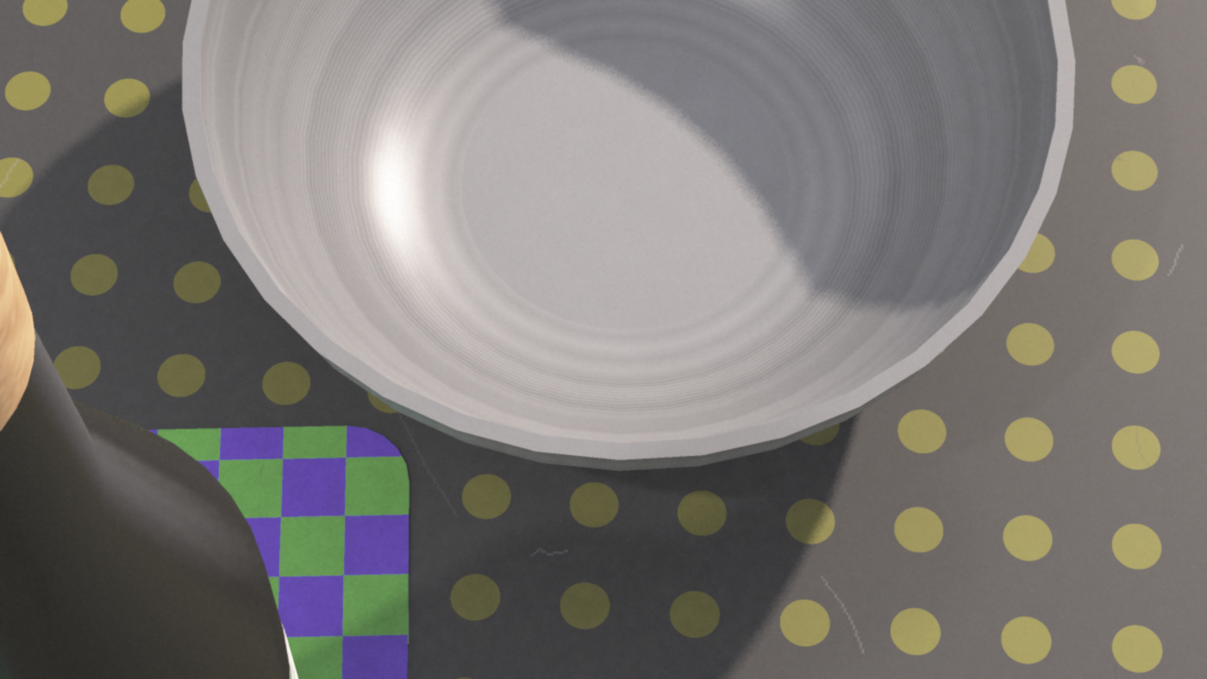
Operator: What's the length of the vector from pixel (697, 367) to the bowl @ (628, 202)? Round it.
Robot: 4 cm
Operator: Which has the lower depth value, pixel (529, 445) or the bowl @ (628, 202)?
Robot: pixel (529, 445)
Operator: Checking: how far is pixel (1036, 78) from my camera right now? Round it.
Robot: 48 cm
Operator: Work out how far pixel (805, 362) is from the camera's viewpoint. Round it.
Robot: 49 cm
Operator: Depth estimate for pixel (752, 295), please. Round it.
Robot: 51 cm
